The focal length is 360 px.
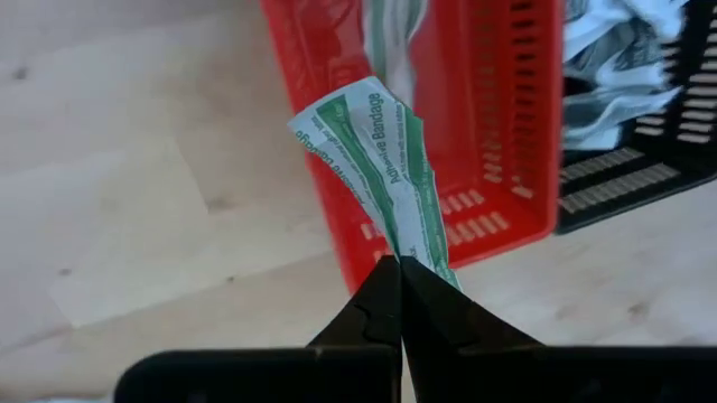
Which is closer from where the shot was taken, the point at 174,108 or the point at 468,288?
the point at 174,108

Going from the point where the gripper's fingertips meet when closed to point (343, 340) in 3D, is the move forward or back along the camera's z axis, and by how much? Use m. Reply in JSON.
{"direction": "back", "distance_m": 0.050}

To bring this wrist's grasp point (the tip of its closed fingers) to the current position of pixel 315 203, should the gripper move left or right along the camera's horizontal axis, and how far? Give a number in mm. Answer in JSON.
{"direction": "left", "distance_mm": 37}

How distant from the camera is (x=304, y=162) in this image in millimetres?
200

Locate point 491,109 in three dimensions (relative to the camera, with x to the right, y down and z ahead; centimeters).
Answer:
(7.0, -5.2, 19.6)

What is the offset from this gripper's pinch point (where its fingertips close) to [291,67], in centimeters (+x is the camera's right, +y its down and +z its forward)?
(-3.5, -6.8, 1.9)

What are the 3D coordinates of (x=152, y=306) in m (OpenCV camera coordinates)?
(-0.125, 0.061, 0.216)

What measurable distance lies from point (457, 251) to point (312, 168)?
0.090m

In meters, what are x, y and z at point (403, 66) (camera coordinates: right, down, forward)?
(0.021, -0.070, 0.182)

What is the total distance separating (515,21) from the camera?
15.9 centimetres

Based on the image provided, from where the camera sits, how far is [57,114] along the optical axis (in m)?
0.164

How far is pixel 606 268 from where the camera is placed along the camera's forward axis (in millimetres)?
297

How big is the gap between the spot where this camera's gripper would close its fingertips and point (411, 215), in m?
0.018

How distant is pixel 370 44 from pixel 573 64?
10.8cm

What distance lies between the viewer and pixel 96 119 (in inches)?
6.62

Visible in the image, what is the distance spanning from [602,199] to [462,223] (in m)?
0.083

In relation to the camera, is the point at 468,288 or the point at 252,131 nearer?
the point at 252,131

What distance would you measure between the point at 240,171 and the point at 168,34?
0.232ft

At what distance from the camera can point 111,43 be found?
15.7cm

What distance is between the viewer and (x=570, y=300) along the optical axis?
0.304 metres

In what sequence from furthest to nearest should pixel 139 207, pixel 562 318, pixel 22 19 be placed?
pixel 562 318, pixel 139 207, pixel 22 19

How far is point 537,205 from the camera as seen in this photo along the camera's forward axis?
0.619 feet

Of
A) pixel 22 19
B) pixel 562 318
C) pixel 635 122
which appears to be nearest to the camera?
pixel 22 19

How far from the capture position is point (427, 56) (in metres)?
0.189

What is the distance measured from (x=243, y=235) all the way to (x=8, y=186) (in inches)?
4.36

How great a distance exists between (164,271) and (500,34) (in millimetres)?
219

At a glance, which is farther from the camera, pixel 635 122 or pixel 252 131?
pixel 635 122
